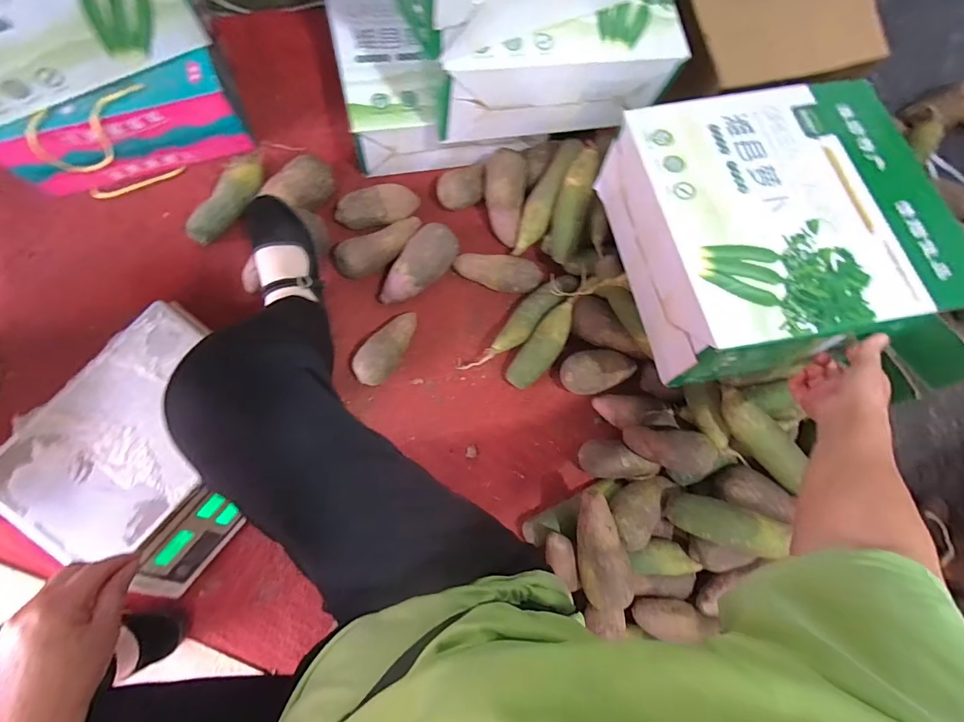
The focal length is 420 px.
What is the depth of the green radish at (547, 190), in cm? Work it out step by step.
Endpoints: (569, 139), (519, 255)
Actual size ≈ 22.1 cm
Size in pixels = √((569 − 519)² + (255 − 139)²) = 126 px
Distance = focal length × actual size / size in pixels = 420 × 22.1 / 126 = 73.7 cm
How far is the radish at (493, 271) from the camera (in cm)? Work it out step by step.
Endpoints: (452, 266), (544, 279)
Actual size ≈ 16.5 cm
Size in pixels = √((544 − 452)² + (279 − 266)²) = 93 px
Distance = focal length × actual size / size in pixels = 420 × 16.5 / 93 = 74.5 cm
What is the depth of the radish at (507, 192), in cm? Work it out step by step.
Endpoints: (508, 148), (506, 247)
Actual size ≈ 17.6 cm
Size in pixels = √((508 − 506)² + (247 − 148)²) = 99 px
Distance = focal length × actual size / size in pixels = 420 × 17.6 / 99 = 74.7 cm
